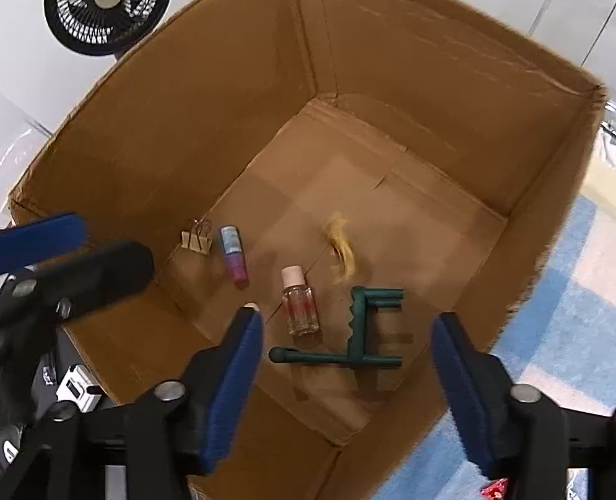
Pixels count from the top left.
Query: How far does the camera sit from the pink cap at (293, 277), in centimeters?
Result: Around 34.5 cm.
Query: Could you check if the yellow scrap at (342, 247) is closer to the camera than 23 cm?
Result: No.
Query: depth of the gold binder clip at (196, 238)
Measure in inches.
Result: Around 15.2 in.
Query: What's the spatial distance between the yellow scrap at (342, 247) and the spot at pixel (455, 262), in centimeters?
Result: Around 11.0 cm.
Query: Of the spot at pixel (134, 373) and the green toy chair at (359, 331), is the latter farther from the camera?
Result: Yes.
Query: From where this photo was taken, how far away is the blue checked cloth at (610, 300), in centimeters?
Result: Around 31.2 cm.
